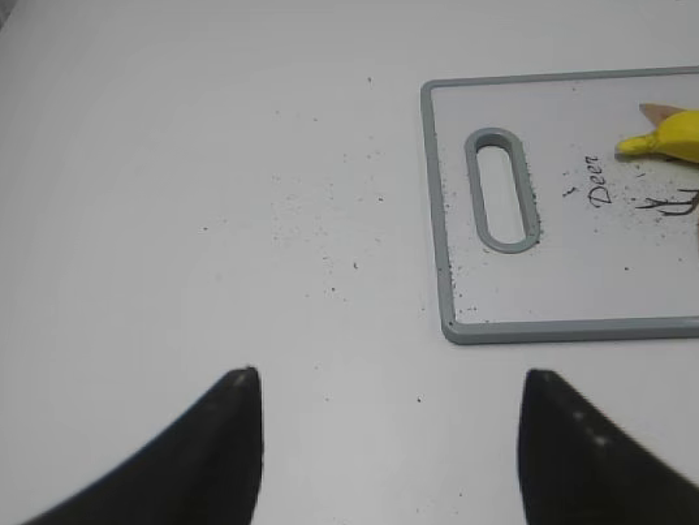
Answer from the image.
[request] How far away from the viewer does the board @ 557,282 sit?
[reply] That's 38.0 cm.
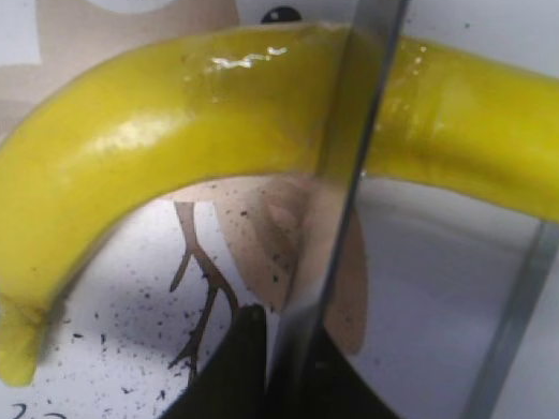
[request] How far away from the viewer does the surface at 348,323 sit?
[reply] That's 15.4 cm.
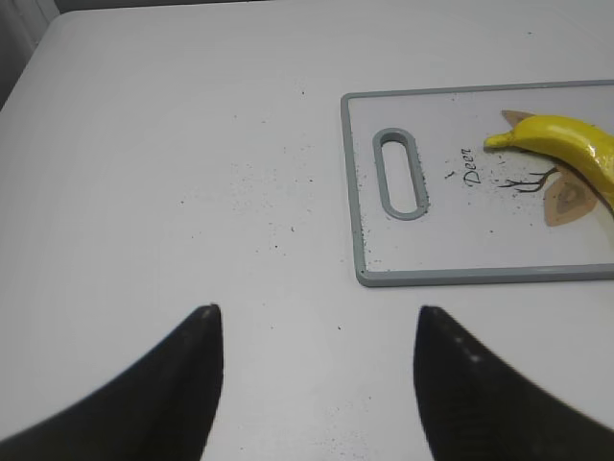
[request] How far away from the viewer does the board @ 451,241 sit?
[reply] That's 38.6 cm.
